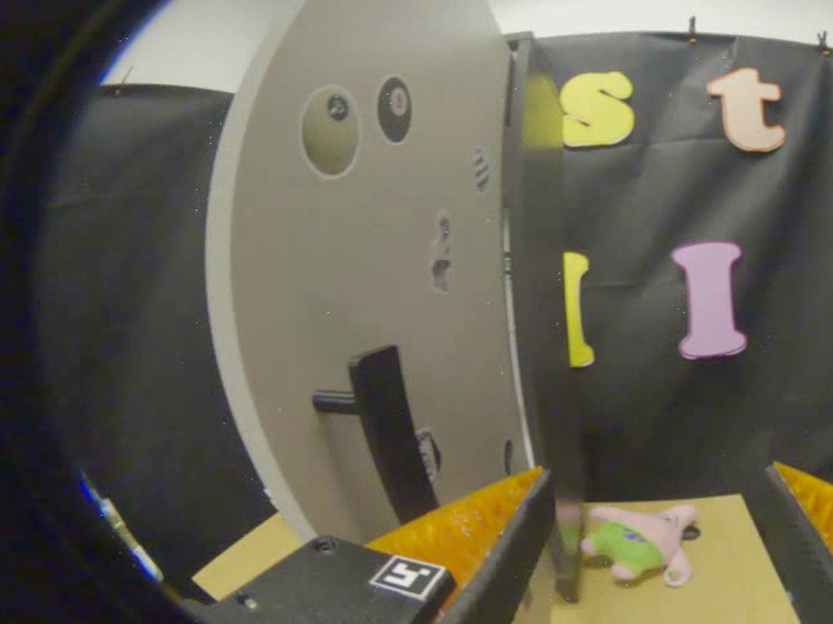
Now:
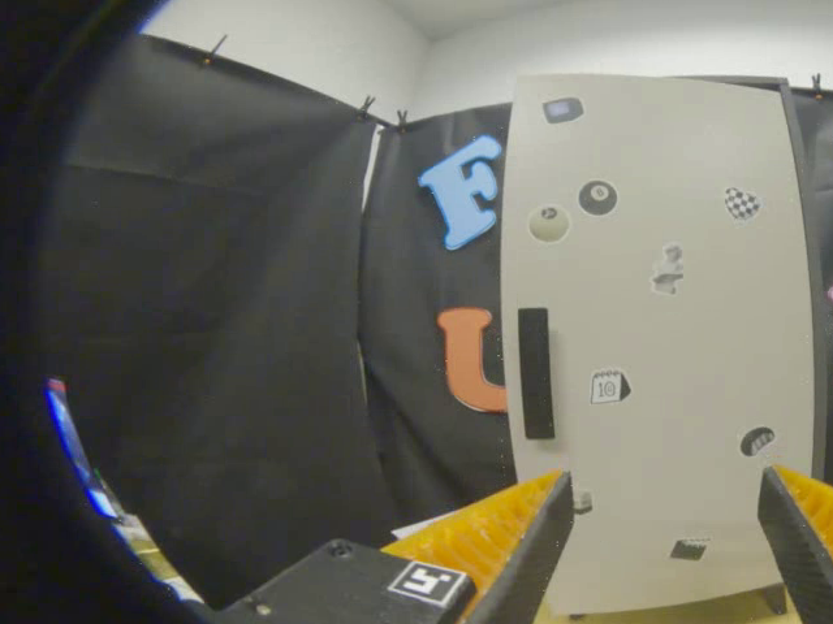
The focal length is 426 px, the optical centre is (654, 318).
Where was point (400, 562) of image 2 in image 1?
on the gripper
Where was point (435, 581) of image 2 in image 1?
on the gripper
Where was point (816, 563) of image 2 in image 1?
on the gripper
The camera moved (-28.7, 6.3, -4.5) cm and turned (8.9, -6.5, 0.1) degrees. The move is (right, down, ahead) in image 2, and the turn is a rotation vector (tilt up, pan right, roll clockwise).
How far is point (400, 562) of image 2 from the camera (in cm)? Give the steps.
Same point in image 1: it moves with the camera, so can't triangulate
Estimated depth ≈ 7.0 cm
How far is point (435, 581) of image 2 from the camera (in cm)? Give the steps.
Same point in image 1: it moves with the camera, so can't triangulate
Estimated depth ≈ 6.7 cm
